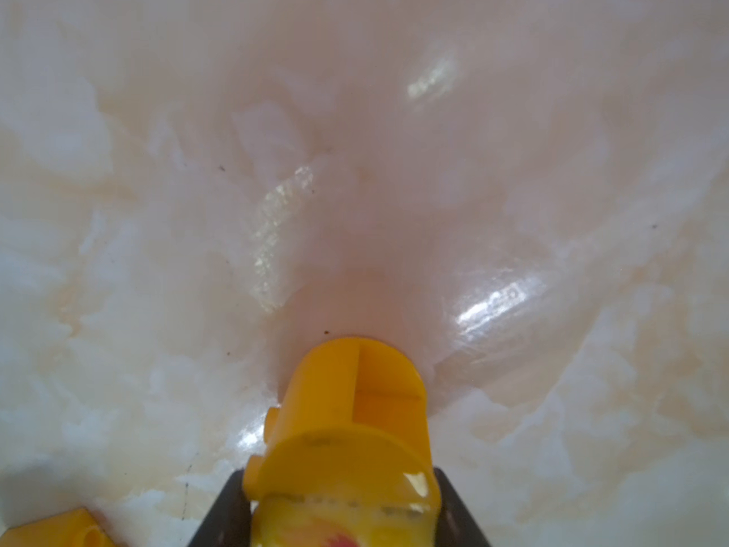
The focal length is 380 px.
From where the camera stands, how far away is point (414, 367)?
4.15 inches

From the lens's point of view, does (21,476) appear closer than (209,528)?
No

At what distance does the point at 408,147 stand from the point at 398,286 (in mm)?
32

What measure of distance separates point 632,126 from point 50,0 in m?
0.126

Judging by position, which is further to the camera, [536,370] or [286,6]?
[536,370]

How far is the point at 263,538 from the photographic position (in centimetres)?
8.1

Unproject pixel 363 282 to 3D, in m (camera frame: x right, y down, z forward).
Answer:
(-0.001, 0.002, 0.097)

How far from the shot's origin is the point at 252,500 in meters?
0.079

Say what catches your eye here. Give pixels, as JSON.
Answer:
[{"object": "small rounded yellow plastic brick", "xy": [345, 415]}]

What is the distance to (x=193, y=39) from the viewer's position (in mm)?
78

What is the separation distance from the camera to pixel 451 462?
0.383 ft

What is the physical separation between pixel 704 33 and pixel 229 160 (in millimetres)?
100

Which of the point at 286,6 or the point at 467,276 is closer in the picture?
the point at 286,6

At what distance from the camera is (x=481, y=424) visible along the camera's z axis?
0.112 metres

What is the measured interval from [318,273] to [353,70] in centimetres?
4.4

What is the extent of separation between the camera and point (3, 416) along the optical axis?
11.3 centimetres

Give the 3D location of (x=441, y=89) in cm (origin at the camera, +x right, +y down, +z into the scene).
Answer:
(1.6, -3.6, 8.2)

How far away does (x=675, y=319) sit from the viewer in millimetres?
101
